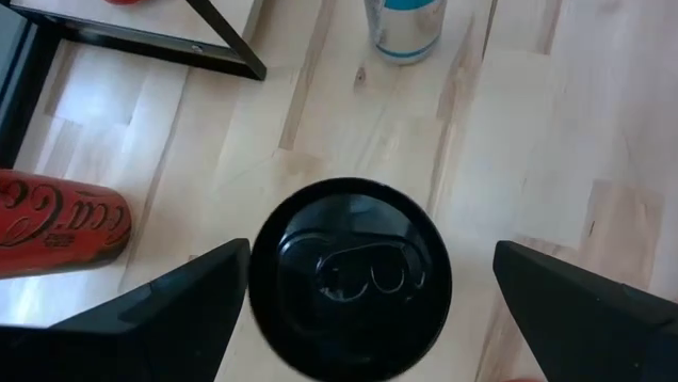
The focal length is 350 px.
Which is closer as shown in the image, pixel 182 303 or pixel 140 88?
pixel 182 303

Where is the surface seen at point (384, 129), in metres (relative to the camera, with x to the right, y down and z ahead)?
(0.033, -0.045, 0.253)

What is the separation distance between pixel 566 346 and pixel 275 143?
22.5 centimetres

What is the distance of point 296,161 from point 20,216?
0.165 m

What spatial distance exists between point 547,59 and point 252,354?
0.976 ft

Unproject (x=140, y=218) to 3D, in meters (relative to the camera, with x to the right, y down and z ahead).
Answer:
(-0.159, 0.022, 0.275)

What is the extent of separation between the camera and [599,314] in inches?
2.65

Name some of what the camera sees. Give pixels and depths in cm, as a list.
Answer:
- black-topped can (350,279): 9.1 cm
- red Coca-Cola can (62,225): 21.4 cm
- silver-and-blue can (405,26): 20.7 cm

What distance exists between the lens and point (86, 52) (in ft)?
0.998

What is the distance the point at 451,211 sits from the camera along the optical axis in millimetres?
238

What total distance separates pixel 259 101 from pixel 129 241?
5.97 inches

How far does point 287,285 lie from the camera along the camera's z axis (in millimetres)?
94

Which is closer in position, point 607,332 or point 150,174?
point 607,332

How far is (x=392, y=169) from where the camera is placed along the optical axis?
0.815 feet

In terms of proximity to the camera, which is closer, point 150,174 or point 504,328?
point 504,328

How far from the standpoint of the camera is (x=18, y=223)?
19.1 cm

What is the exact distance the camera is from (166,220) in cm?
27.1

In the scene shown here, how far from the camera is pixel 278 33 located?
27.7 centimetres
